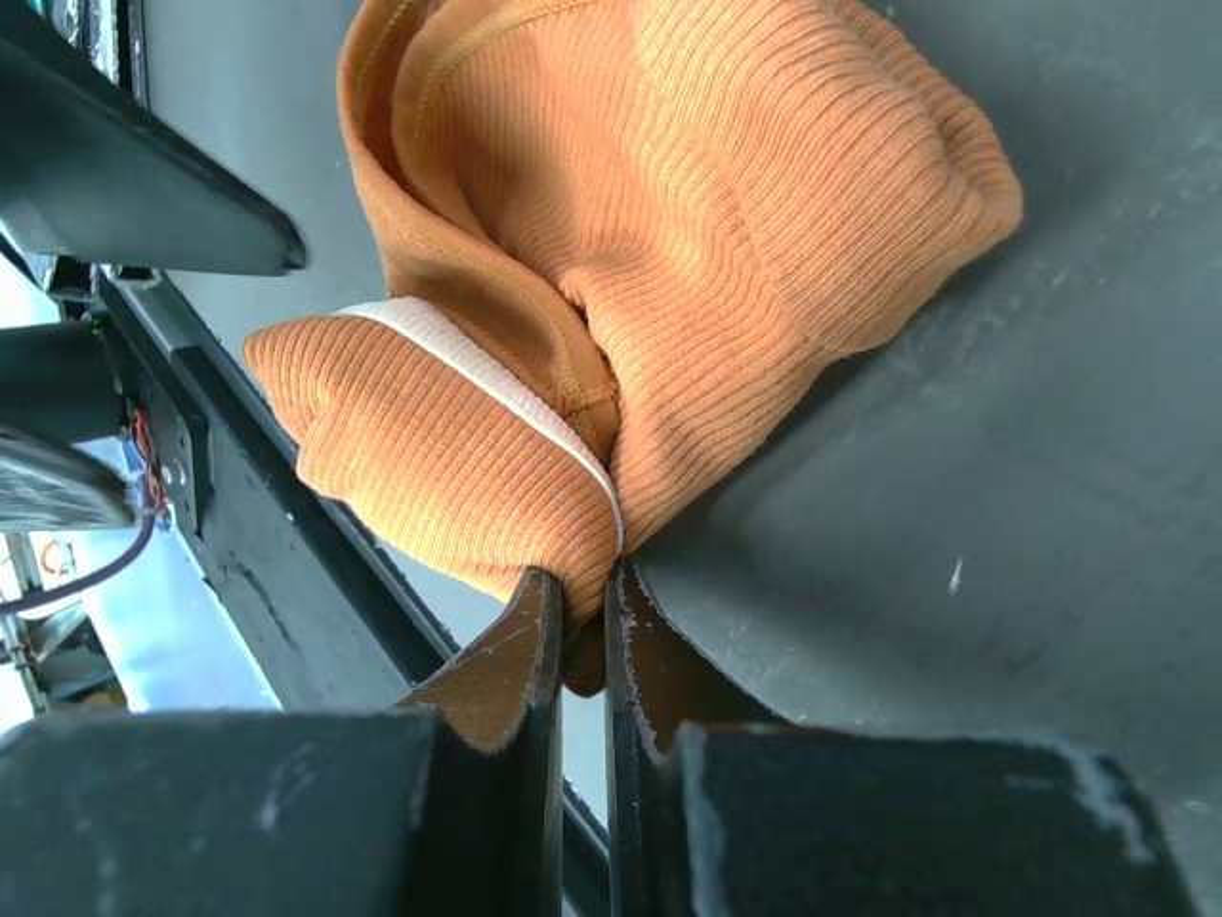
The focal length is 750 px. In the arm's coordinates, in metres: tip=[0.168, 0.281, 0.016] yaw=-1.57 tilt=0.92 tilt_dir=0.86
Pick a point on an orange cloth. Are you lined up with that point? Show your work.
Orange cloth: pixel (673, 205)
Going straight down, the gripper lands at: (592, 566)
Offset right in the image ≈ 0.022 m
Offset up in the image ≈ 0.068 m
Image right, in the arm's axes = (cos(yaw), sin(yaw)) = (cos(-1.57), sin(-1.57)) = (0.001, -1.000)
Image up, in the arm's axes = (-sin(yaw), cos(yaw)) = (1.000, 0.001)
Move = offset right * image right + offset up * image up = 0.022 * (0.001, -1.000) + 0.068 * (1.000, 0.001) = (0.068, -0.022) m
New position = tip + move = (0.168, 0.281) + (0.068, -0.022) = (0.236, 0.259) m
Length of the move = sqrt(0.068^2 + (-0.022)^2) = 0.071 m
Lined up (within 0.02 m)? 0.071 >= 0.02, so no
